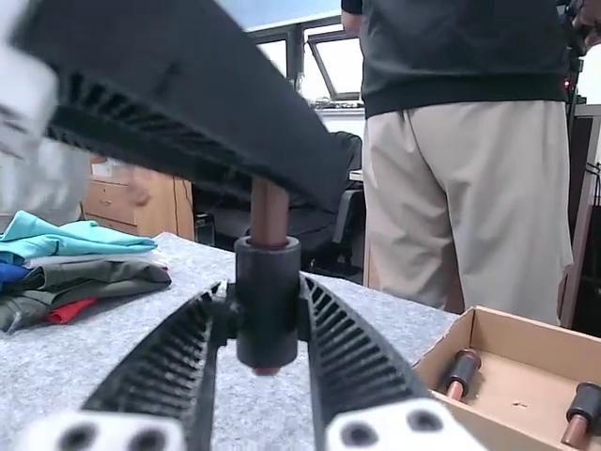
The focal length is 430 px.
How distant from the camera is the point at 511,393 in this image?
327 mm

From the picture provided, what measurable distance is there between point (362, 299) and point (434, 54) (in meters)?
0.377

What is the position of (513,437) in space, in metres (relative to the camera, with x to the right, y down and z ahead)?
(0.127, 0.128, 0.250)

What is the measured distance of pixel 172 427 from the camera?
0.239ft

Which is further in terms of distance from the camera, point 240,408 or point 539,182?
point 539,182

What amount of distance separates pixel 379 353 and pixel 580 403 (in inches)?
11.03

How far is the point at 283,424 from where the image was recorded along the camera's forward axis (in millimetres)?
294

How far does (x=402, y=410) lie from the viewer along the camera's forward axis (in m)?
0.079

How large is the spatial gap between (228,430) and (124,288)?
0.266 metres

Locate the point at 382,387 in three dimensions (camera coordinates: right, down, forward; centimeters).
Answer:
(1.8, 3.4, 8.6)

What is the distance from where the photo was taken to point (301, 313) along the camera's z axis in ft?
0.401

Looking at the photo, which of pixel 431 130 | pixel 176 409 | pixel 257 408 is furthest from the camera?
pixel 431 130

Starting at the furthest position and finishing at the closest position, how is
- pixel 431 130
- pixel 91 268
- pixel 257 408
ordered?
pixel 431 130 > pixel 91 268 > pixel 257 408

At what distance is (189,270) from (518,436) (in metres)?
0.421

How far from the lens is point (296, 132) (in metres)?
0.118

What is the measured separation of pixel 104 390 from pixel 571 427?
311 mm

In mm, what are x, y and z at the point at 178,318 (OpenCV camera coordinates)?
(-28, 24, 105)

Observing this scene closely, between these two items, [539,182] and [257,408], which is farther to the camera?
[539,182]

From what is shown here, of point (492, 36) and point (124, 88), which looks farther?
point (492, 36)

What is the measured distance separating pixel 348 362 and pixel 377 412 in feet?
0.052

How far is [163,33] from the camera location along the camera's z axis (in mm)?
84

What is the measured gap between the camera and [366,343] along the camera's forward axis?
9.9 cm

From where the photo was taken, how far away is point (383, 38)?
68.2 cm
